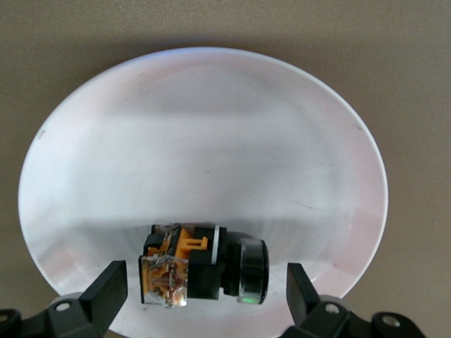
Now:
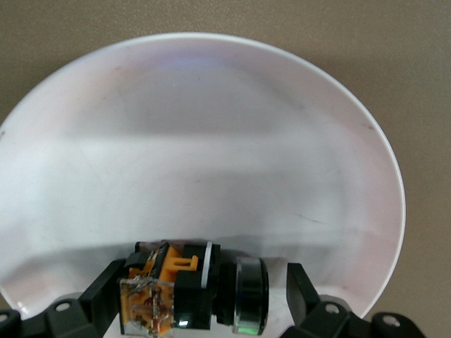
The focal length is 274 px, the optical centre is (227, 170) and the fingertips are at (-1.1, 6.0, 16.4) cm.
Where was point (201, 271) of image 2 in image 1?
[211, 250]
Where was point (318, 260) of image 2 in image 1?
[312, 242]
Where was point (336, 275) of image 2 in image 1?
[328, 254]
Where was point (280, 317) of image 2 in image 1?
[277, 291]
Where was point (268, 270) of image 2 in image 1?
[269, 249]
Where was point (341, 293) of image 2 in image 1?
[332, 270]
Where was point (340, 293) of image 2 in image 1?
[331, 271]
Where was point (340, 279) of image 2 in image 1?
[331, 258]
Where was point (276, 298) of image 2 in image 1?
[275, 274]
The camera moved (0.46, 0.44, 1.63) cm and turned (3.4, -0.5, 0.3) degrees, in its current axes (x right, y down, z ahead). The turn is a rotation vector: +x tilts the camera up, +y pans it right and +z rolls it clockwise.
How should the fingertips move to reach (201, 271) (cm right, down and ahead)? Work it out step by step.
Same point in image 1: (211, 250)
Lens distortion: small
Corrected for the turn = (211, 250) rotated by (-3.4, 0.5, -0.3) degrees = (214, 268)
Shift in x = 214 - 201 = 13 px
Pixels from centre = 214 - 227 = -13 px
Depth = (focal length * move right - pixels from centre * move ahead) / shift = (274 * 0.46 - (-13) * 1.63) / 13 = (126.04 - (-21.19)) / 13 = 147.23 / 13 = 11.3 cm
Right of the camera = (x - centre x) * depth / focal length = (201 - 227) * 11.3 / 274 = -1.1 cm
Down from the camera = (y - centre y) * depth / focal length = (271 - 170) * 11.3 / 274 = 4.2 cm
Offset = (right, down, depth) - fingertips = (-1.1, 4.2, 11.3) - (-1.1, 6.0, 16.4) = (0.0, -1.8, -5.1) cm
If I closed now, would that point be between the fingertips? no
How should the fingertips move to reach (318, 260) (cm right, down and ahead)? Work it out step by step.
Same point in image 1: (312, 242)
Lens distortion: small
Corrected for the turn = (312, 242) rotated by (-3.4, 0.5, -0.3) degrees = (317, 259)
Shift in x = 317 - 318 = -1 px, too small to triangulate
Depth by eye ~ 14.4 cm
Right of the camera = (x - centre x) * depth / focal length = (318 - 227) * 14.4 / 274 = 4.8 cm
Down from the camera = (y - centre y) * depth / focal length = (260 - 170) * 14.4 / 274 = 4.7 cm
Offset = (right, down, depth) - fingertips = (4.8, 4.7, 14.4) - (-1.1, 6.0, 16.4) = (5.9, -1.3, -2.0) cm
If I closed now, would that point be between the fingertips? no
